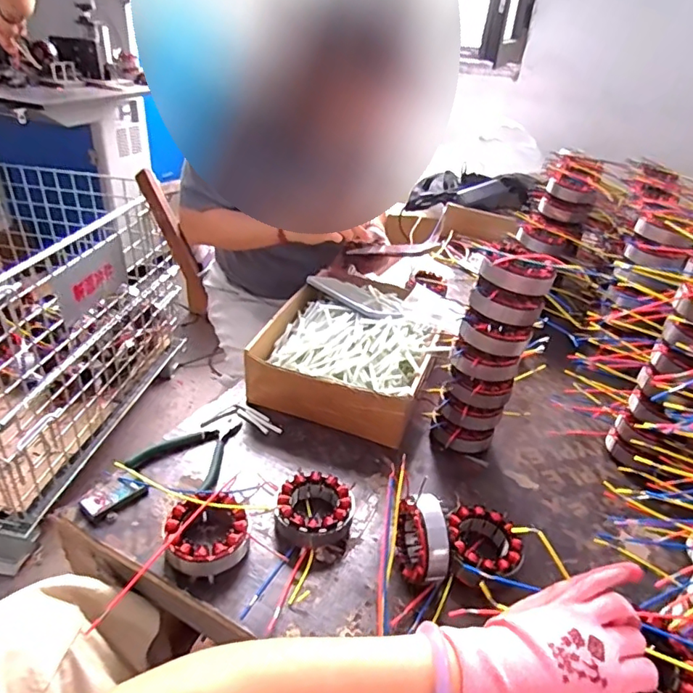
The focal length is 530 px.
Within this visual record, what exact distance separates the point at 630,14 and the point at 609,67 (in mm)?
148

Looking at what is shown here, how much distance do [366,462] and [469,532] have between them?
0.16 meters

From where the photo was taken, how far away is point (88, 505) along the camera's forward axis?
22.61 inches

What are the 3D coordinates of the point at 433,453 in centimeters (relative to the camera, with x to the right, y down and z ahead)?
(12.0, 14.8, 71.8)

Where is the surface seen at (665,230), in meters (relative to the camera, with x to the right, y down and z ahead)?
(0.491, -0.179, 0.815)

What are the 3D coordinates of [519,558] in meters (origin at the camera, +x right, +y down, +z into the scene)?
(0.181, 0.222, 0.544)

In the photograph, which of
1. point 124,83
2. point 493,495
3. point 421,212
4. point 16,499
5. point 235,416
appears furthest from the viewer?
point 124,83

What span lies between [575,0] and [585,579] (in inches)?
75.95

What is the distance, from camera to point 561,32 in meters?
1.78

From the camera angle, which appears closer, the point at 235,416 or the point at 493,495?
the point at 493,495

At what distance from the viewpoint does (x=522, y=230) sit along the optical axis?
965 mm

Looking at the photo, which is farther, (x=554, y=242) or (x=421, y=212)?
(x=421, y=212)

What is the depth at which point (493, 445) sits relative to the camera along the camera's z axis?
2.426 ft

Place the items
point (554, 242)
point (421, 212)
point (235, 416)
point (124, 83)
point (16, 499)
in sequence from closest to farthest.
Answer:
point (235, 416)
point (554, 242)
point (16, 499)
point (421, 212)
point (124, 83)

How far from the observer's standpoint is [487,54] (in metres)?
1.49

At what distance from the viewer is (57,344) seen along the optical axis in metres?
1.09

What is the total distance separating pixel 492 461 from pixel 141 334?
3.514 ft

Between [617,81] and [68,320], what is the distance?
6.025 ft

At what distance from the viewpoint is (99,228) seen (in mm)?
1165

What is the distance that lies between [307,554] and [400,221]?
1163mm

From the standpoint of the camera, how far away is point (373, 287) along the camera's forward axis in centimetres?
89.2

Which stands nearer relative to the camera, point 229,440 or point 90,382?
point 229,440

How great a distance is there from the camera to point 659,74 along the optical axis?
1.73 metres
